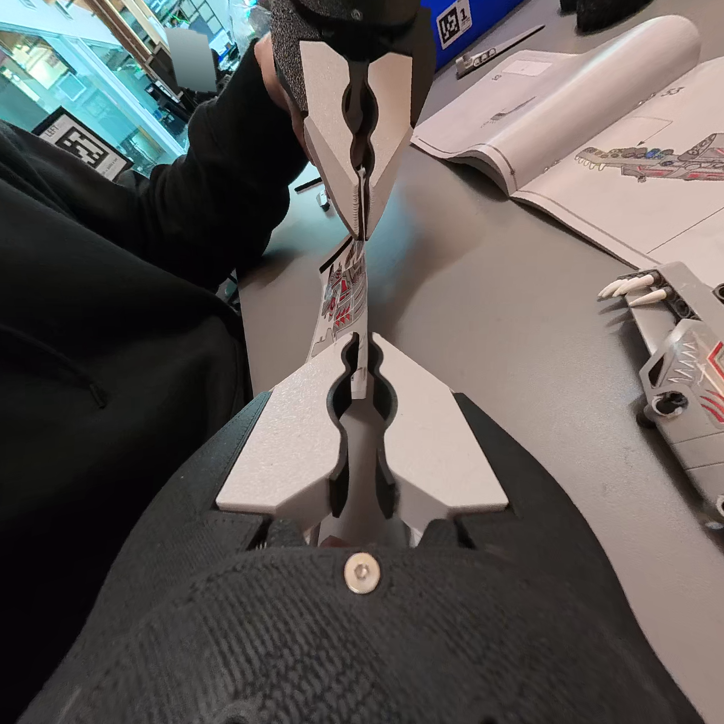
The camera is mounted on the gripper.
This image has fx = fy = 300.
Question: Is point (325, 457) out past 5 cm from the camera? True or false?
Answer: true

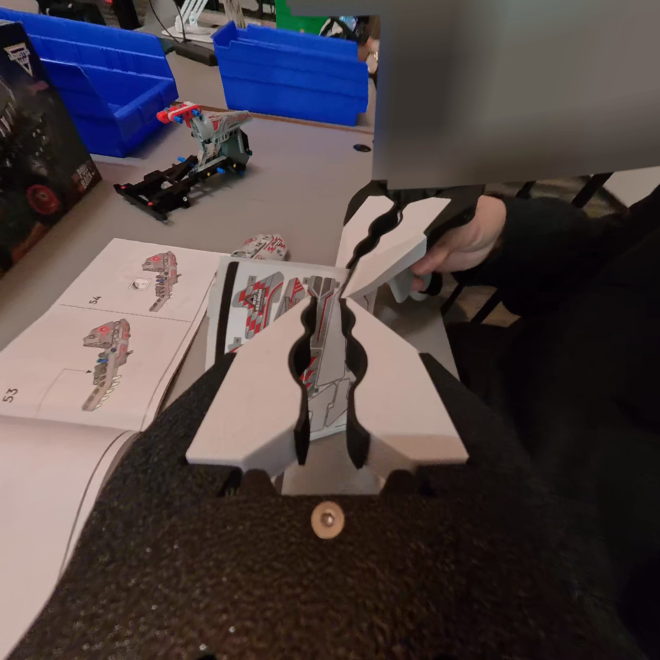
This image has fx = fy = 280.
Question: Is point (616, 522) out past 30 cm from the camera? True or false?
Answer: false

